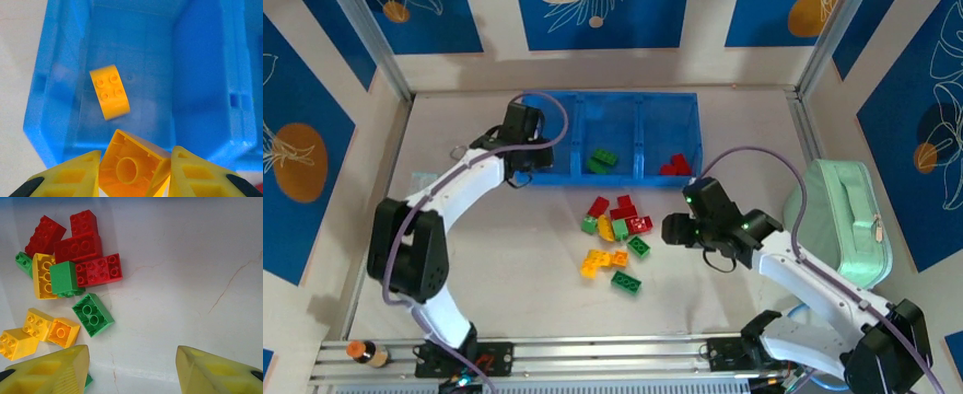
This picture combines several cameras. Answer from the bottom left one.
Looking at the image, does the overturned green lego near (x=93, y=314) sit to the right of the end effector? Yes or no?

no

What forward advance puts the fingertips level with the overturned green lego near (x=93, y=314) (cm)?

10.2cm

